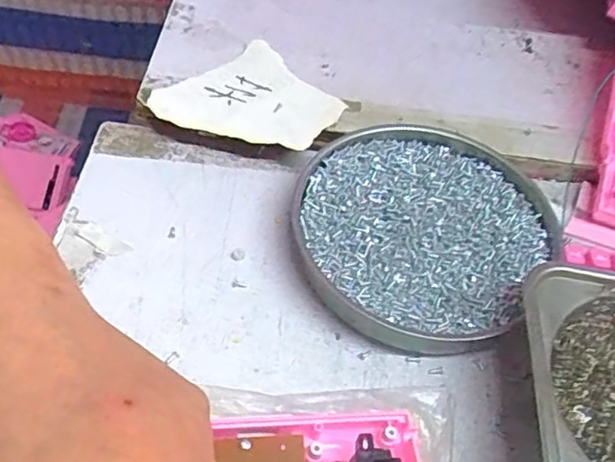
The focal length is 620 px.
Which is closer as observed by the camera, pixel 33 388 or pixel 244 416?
pixel 33 388

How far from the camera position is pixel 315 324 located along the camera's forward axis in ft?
0.98

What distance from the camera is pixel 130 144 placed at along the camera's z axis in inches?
14.13

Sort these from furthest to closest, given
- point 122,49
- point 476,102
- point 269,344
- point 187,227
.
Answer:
point 122,49 > point 476,102 > point 187,227 > point 269,344

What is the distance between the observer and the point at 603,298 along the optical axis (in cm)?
27.9

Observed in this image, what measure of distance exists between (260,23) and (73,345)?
312 millimetres

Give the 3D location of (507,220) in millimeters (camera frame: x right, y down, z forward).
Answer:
(108, -6, 332)

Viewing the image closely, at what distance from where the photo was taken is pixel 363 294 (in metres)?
0.30

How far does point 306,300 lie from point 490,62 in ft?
0.79

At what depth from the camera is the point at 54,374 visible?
16.3 cm

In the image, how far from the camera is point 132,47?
1.20 metres

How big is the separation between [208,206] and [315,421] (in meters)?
0.15

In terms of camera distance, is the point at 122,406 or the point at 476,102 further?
the point at 476,102

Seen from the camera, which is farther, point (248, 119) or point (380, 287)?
point (248, 119)

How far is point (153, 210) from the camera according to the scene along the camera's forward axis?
33.1 cm

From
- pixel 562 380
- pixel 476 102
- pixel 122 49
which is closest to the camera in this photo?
pixel 562 380

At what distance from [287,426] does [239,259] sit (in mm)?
112

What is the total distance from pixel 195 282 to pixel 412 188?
13.2cm

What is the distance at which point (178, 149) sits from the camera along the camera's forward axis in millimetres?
361

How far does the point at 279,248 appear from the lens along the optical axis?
32.4cm

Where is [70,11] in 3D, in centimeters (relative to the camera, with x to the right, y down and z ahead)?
(-44.6, -41.4, 116.1)

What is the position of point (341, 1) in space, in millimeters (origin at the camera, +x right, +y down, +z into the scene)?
(26, -172, 463)

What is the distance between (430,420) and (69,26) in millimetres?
1173
